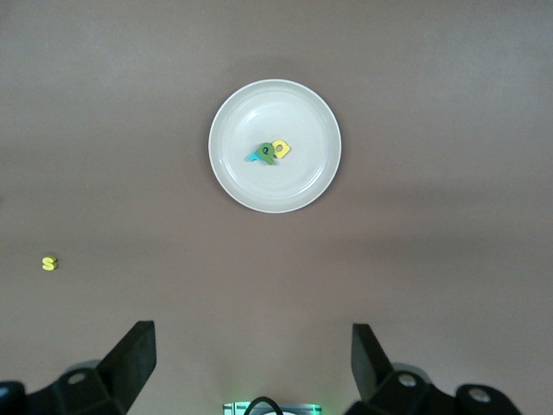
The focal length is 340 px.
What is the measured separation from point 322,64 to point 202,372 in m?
0.590

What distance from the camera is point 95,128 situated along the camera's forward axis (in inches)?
20.43

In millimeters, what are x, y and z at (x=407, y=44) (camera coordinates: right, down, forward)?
(187, -238, 481)

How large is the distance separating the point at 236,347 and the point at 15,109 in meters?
0.541

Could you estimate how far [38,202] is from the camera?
0.554m

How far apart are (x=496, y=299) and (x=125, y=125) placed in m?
0.695

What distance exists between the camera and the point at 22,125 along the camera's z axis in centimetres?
51.9

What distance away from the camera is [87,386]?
0.102m

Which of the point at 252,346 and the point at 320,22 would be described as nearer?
the point at 320,22

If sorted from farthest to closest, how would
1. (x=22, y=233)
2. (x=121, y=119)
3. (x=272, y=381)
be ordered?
(x=272, y=381)
(x=22, y=233)
(x=121, y=119)

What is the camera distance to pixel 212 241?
1.867 ft

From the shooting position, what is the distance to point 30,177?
54.2cm

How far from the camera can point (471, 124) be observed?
51.0 cm

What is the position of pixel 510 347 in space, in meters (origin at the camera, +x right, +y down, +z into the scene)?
(0.432, 0.260, 0.618)

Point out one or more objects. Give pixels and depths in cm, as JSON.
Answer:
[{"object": "beige plate", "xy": [251, 111], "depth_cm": 50.5}]

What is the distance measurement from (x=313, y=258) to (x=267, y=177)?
0.529 ft

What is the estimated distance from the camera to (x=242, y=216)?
556 mm

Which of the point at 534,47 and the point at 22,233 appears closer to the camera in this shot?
the point at 534,47
